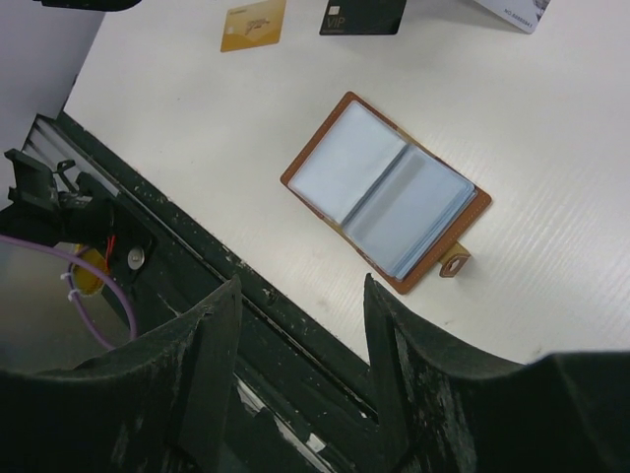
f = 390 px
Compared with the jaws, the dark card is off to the right.
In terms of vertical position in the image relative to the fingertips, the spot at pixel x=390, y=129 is further up.
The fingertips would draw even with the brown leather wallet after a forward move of 10.9 cm.
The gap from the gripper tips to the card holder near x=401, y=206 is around 19.0 cm.
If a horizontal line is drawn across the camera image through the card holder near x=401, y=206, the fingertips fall below it.
